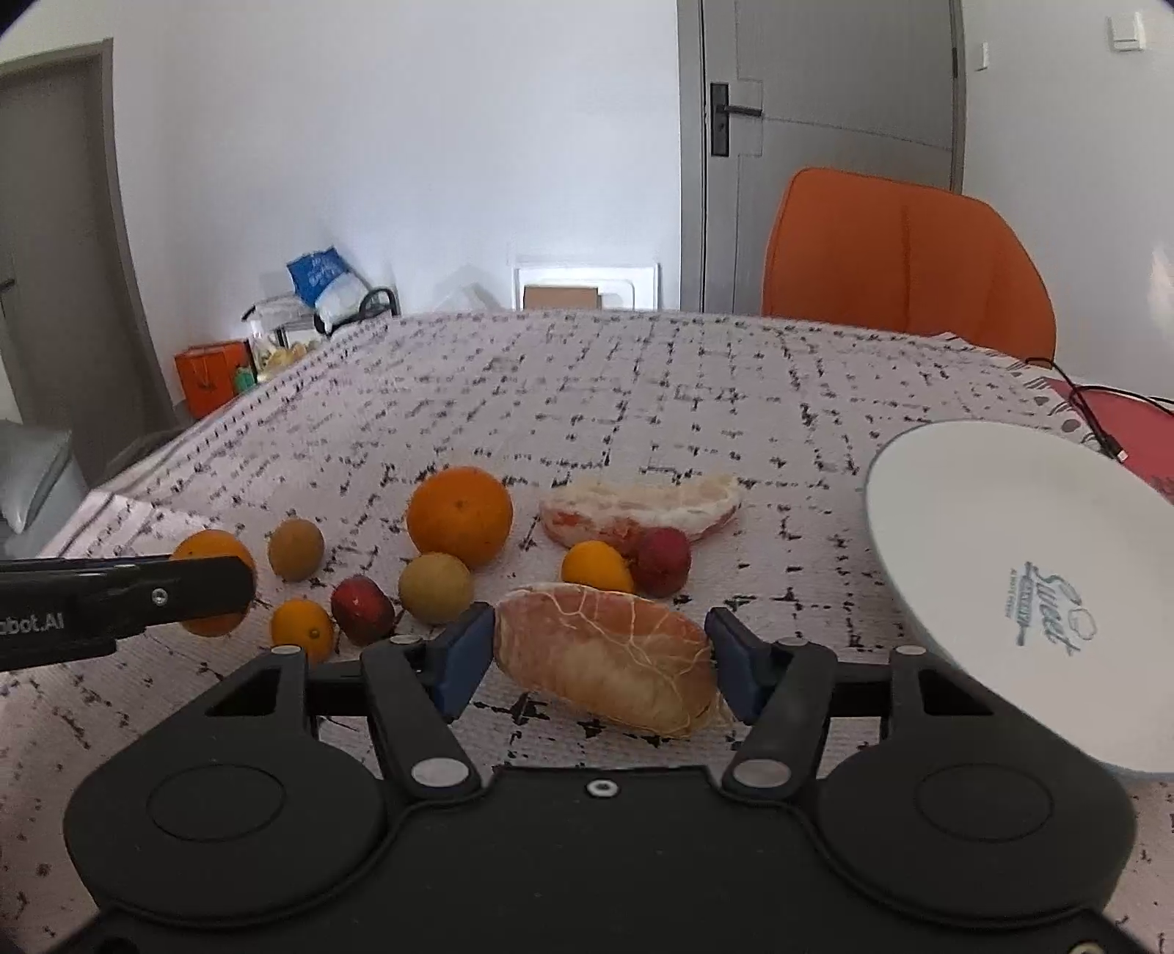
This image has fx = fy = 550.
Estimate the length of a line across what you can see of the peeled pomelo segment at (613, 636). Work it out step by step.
Actual span ~ 3.2 cm
Edge pixels: (589, 713), (628, 593)
Span in the image = sqrt((628 - 589)**2 + (713 - 593)**2) = 126 px
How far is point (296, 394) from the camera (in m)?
0.38
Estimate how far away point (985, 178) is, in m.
1.07
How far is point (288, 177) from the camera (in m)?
1.56
